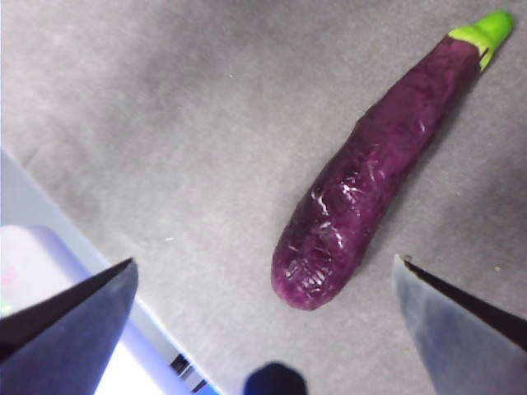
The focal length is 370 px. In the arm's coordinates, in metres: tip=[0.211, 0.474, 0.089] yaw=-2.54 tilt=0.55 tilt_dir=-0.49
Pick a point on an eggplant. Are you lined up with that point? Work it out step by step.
Eggplant: at (330, 230)
Where the gripper would land: (290, 262)
Offset right in the picture ≈ 0.019 m
Offset up in the picture ≈ 0.015 m
Picture right, in the arm's axes = (cos(yaw), sin(yaw)) = (cos(-2.54), sin(-2.54)) = (-0.824, -0.566)
Picture up, in the arm's axes = (-sin(yaw), cos(yaw)) = (0.566, -0.824)
Move = offset right × picture right + offset up × picture up = 0.019 × (-0.824, -0.566) + 0.015 × (0.566, -0.824) = (-0.007, -0.023) m
Goal = tip + move = (0.211, 0.474) + (-0.007, -0.023) = (0.204, 0.451) m
Distance to move = √((-0.007)² + (-0.023)²) = 0.024 m
Lined up (within 0.02 m)? 0.024 ≥ 0.02, so no
